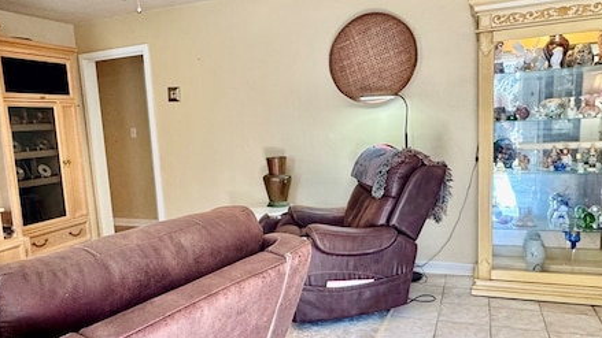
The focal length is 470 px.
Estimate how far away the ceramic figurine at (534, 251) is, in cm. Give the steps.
Edges: (534, 230), (534, 271)
Physical span ≈ 28.3 cm
Apparent span = 271 - 230 = 41 px
Depth = focal length * physical span / apparent span = 470 * 28.3 / 41 = 324.4 cm
